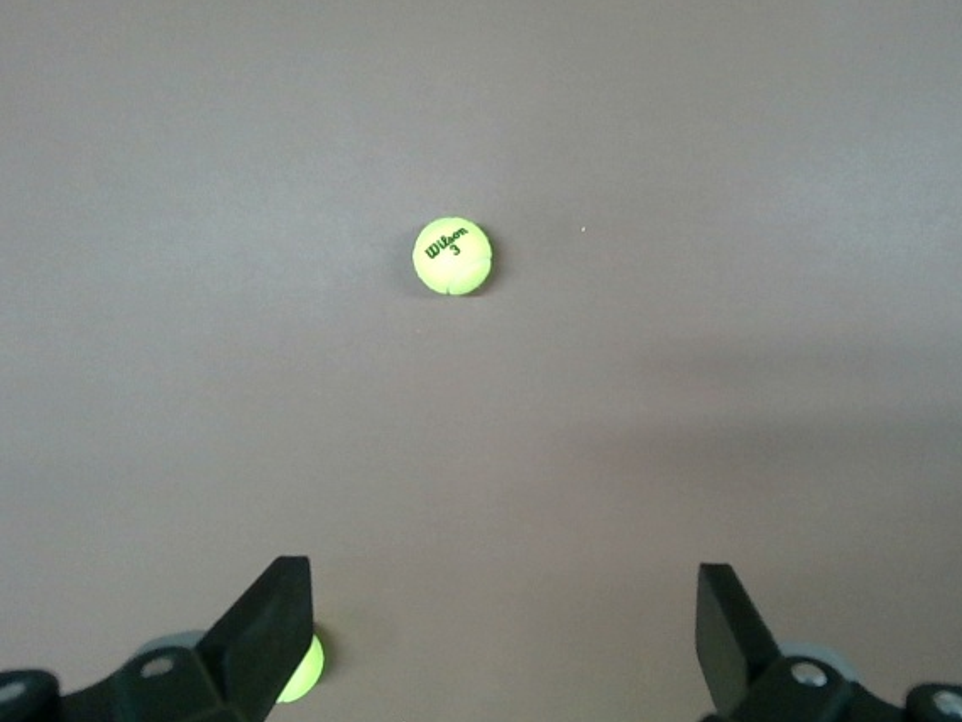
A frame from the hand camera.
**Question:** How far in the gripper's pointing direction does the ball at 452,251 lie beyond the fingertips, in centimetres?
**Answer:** 40.4cm

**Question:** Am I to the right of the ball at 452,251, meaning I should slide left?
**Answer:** yes

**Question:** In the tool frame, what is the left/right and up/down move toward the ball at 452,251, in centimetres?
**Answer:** 7.0cm to the left / 11.3cm up

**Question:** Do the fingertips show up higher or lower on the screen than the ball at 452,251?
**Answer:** lower

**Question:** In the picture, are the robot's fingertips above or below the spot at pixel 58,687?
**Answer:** above

